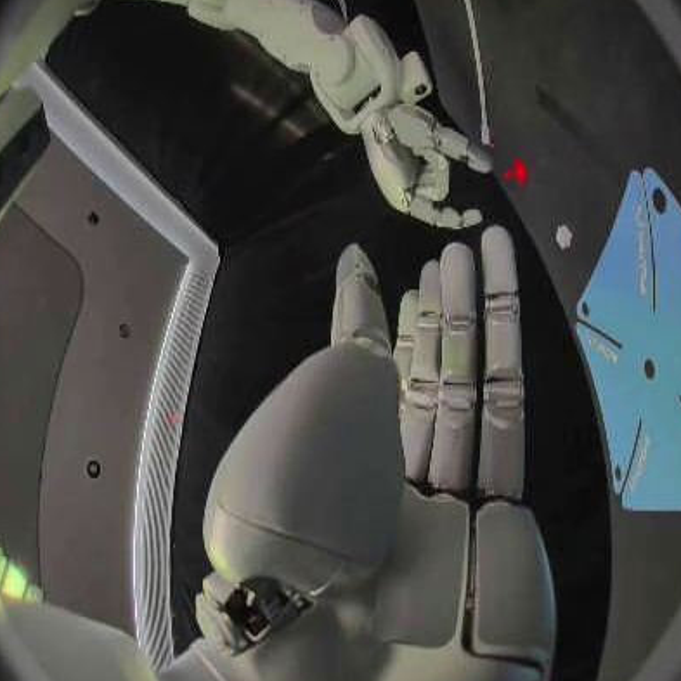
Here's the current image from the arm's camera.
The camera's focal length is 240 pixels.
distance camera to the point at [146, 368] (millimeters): 1030
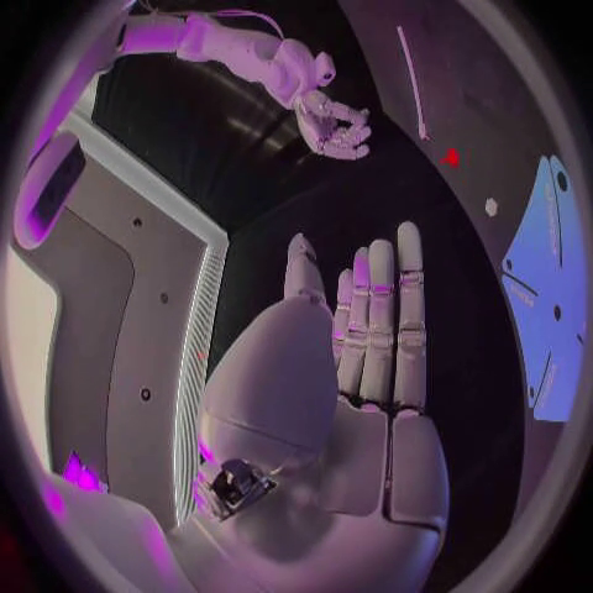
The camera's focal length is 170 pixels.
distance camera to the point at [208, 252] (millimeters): 1332
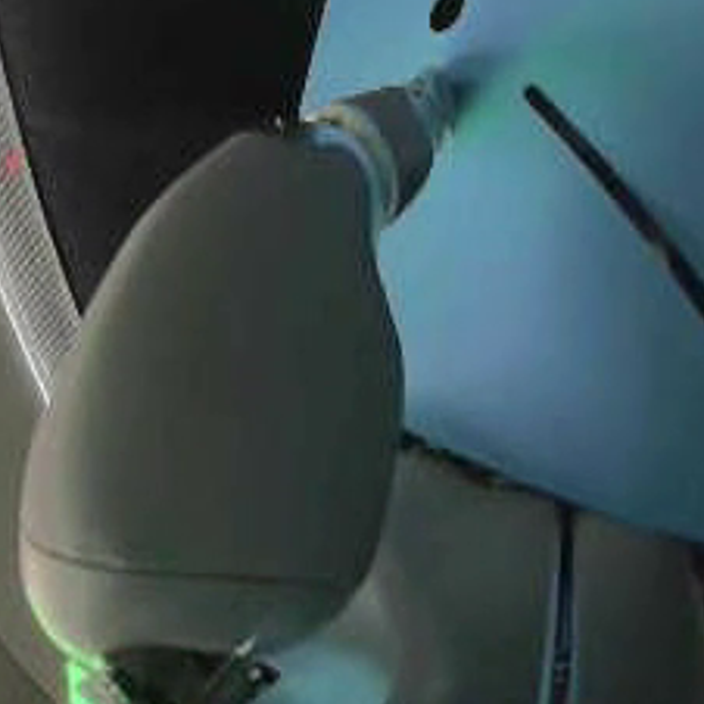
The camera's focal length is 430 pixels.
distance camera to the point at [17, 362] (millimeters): 1118
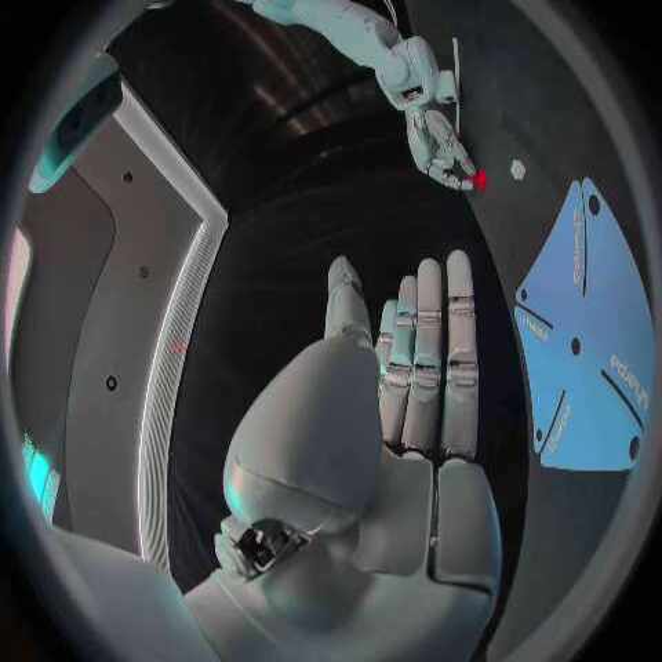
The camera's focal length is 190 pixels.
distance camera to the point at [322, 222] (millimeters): 864
